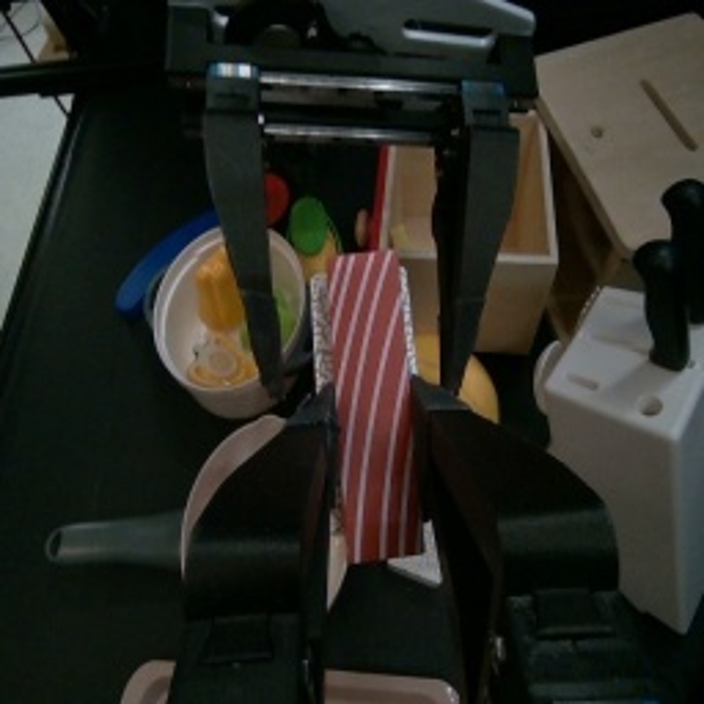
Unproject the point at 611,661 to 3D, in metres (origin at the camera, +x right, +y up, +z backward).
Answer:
(0.040, -0.035, -0.065)

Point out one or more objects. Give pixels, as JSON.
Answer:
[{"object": "wooden knife block", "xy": [622, 111]}, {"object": "salmon slice", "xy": [367, 386]}]

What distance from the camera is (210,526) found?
0.254 feet

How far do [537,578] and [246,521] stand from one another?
5.1 centimetres

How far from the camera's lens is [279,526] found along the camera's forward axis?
3.04 inches

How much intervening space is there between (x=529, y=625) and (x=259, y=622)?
4.4 cm

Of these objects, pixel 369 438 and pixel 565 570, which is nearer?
pixel 565 570

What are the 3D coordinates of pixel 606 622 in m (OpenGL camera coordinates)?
(0.041, -0.033, -0.069)

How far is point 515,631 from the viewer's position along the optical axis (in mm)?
71

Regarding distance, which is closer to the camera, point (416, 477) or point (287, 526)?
point (287, 526)

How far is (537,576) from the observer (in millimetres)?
71

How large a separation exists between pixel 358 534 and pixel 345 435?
0.022 metres

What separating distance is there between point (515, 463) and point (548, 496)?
0.011m

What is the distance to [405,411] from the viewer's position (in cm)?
13.2

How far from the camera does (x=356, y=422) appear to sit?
5.19 inches

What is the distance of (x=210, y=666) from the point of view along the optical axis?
0.224ft

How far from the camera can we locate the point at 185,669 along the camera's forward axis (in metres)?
0.068
